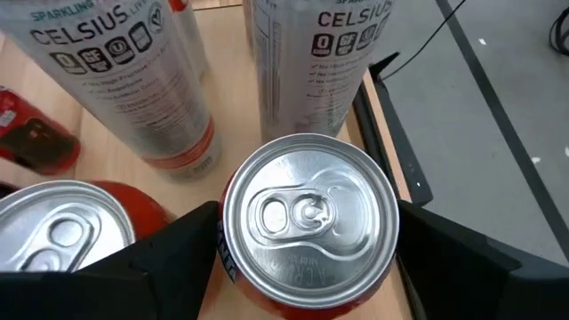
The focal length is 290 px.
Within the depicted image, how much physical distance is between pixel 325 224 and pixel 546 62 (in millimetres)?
2094

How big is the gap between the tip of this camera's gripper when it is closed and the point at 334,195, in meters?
0.016

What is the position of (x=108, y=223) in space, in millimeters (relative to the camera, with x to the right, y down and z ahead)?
(-55, 19, 90)

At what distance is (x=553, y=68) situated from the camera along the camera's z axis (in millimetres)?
1530

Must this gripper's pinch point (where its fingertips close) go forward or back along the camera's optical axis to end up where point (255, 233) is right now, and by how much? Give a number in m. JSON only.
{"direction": "back", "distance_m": 0.019}

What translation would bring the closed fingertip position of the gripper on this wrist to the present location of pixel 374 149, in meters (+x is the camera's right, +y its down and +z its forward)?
(0.111, -0.034, 0.278)

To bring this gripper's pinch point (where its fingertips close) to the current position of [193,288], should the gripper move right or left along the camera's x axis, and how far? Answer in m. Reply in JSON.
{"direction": "left", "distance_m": 0.036}

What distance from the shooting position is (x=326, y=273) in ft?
0.285

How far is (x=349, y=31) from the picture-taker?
105mm

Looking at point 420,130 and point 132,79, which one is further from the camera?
point 420,130

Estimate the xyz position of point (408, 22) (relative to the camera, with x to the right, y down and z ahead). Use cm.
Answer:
(70.9, -78.7, 163.2)

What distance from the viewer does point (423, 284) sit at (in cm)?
8.7

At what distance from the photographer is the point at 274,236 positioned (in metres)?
0.089

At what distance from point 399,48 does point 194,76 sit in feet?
5.412

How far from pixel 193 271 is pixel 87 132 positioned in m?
0.413

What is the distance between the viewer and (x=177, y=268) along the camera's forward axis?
70 mm

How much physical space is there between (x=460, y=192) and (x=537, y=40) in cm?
111.6

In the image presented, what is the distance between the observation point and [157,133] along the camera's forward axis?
150 mm

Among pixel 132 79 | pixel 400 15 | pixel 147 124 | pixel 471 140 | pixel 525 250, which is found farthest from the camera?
pixel 400 15

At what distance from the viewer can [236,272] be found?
3.44 inches

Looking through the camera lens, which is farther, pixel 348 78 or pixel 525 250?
pixel 525 250

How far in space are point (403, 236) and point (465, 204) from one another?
1347mm

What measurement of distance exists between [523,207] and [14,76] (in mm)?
1655

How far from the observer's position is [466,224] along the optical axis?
46.63 inches

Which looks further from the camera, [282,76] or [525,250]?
[525,250]

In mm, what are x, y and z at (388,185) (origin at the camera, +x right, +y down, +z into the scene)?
(36, 8, 98)

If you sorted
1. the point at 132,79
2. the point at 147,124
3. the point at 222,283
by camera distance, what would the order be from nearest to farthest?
1. the point at 132,79
2. the point at 147,124
3. the point at 222,283
